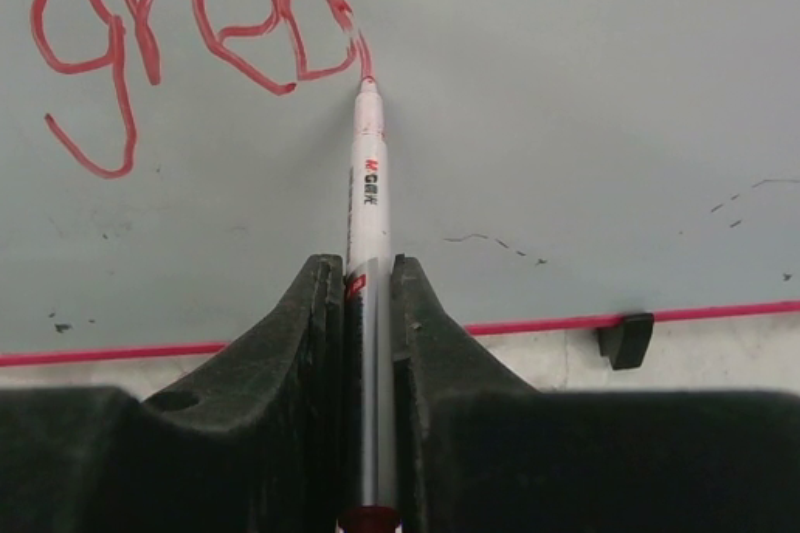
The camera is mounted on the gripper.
* **sensor-to-marker at (365, 296) distance:** 4.6 inches.
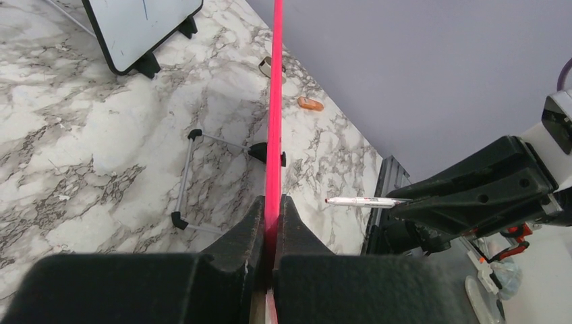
* **sensor-to-whiteboard at (131, 23) distance:** 15.0 inches.
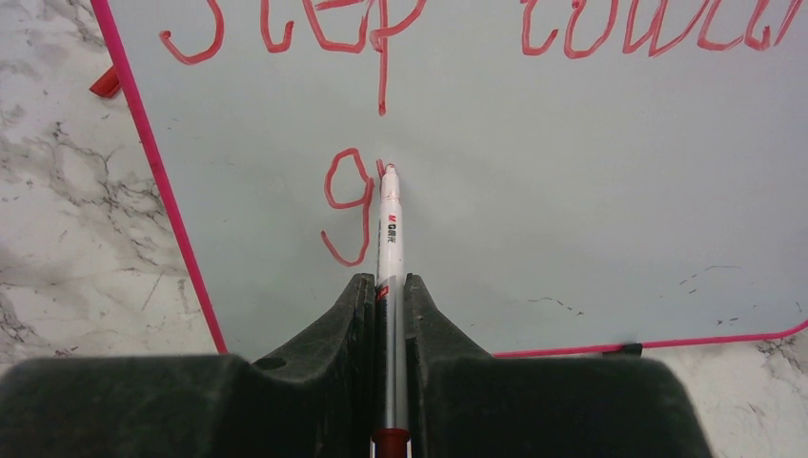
* **sensor-to-marker at (393, 350) distance:** 3.2 inches.
